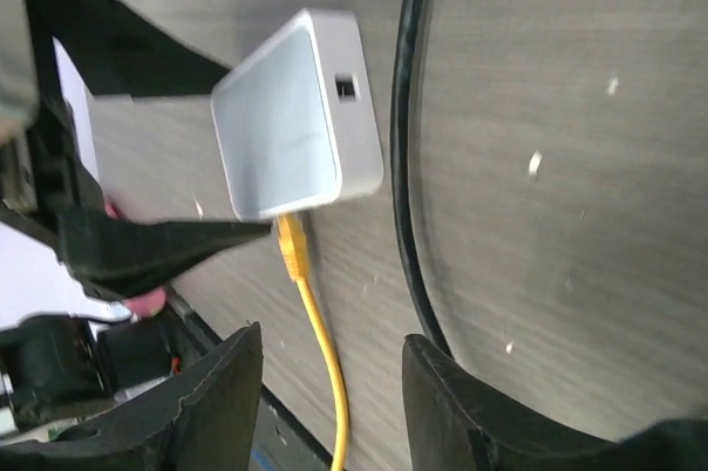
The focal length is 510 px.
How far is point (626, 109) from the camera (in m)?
0.13
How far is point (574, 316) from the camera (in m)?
0.15
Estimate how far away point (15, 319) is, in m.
0.69
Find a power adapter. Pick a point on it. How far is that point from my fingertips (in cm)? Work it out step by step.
Where the fingertips would meet: pixel (326, 340), depth ≈ 14.9 cm
Power adapter: pixel (291, 102), depth ≈ 20.4 cm
Ahead = object depth - fingertip depth = 20.4 - 14.9 = 5.5 cm
Right of the fingertips ≈ -1.5 cm
Down from the fingertips ≈ -9.0 cm
Distance = √(ahead² + right² + down²) = √(5.5² + (-1.5)² + (-9.0)²) = 10.7 cm
